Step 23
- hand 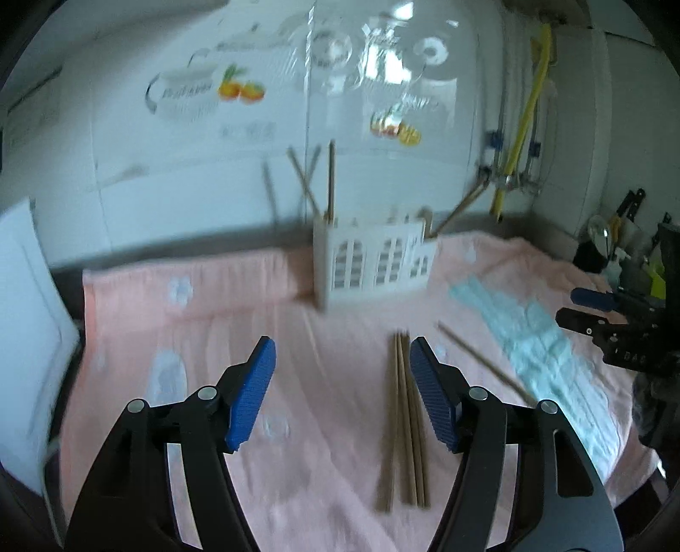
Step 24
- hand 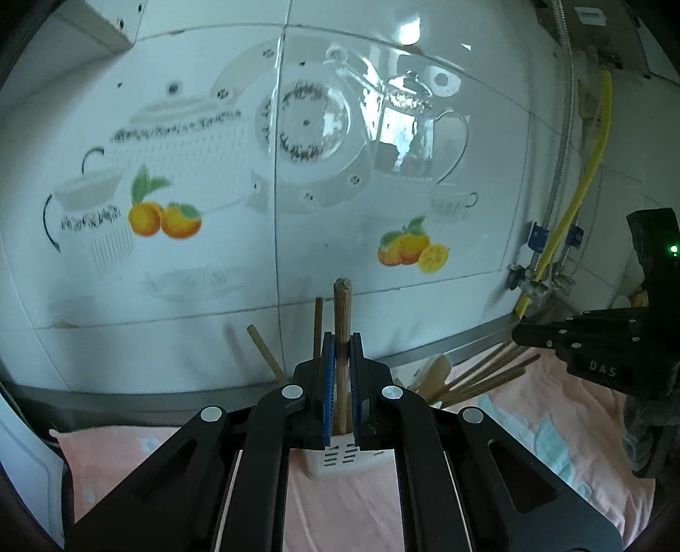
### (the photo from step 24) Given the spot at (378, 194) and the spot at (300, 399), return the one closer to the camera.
spot at (300, 399)

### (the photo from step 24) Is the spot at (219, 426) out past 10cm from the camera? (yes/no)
no

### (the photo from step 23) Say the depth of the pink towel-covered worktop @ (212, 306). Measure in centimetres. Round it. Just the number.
36

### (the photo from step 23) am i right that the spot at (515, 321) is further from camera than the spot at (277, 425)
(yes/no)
yes

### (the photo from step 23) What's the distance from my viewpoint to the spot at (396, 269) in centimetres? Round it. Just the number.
38

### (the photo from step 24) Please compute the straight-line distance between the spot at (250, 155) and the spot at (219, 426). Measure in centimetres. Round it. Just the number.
18

